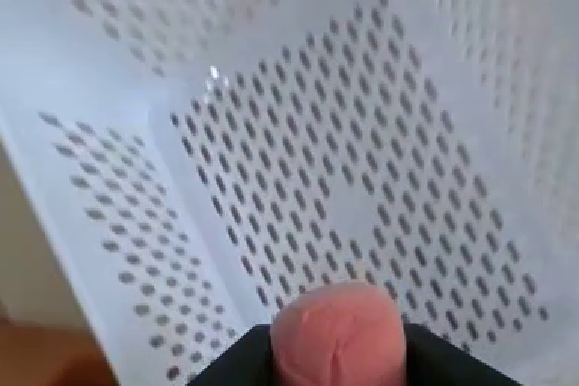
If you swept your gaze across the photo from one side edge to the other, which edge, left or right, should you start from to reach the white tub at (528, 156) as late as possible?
left
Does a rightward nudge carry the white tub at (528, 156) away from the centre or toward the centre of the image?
away from the centre
